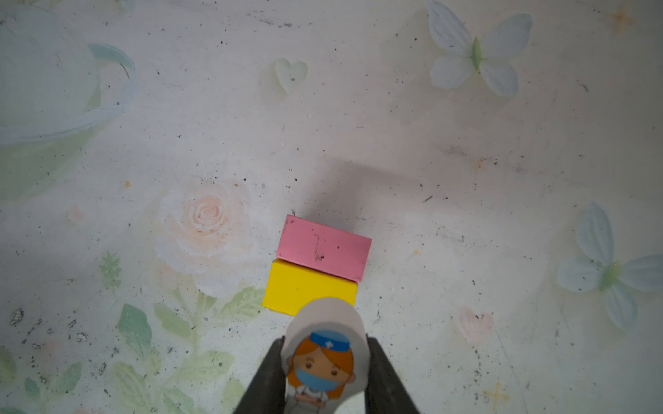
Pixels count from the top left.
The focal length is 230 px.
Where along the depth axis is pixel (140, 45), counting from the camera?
24.0 centimeters or so.

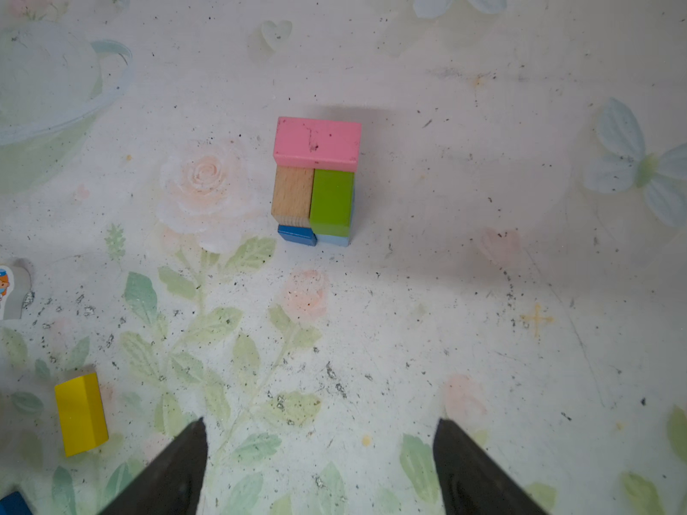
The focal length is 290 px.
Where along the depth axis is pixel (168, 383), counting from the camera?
25.2 centimeters or so.

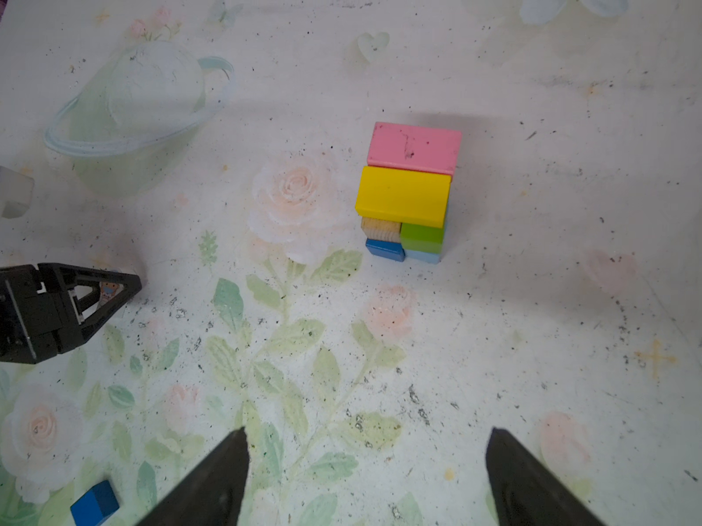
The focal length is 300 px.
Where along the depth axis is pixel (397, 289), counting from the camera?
25.9 centimeters or so.

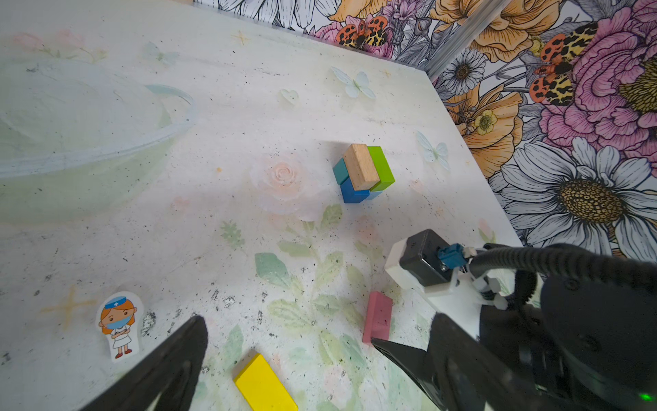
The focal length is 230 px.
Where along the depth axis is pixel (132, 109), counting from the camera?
28.3 centimeters or so.

